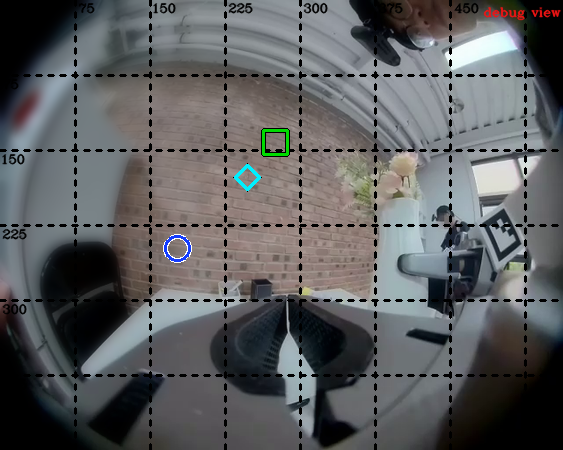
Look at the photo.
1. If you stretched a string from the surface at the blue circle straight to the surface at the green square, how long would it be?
34.9 in
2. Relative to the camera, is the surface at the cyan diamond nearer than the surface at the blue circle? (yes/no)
no
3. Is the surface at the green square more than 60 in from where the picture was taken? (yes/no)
no
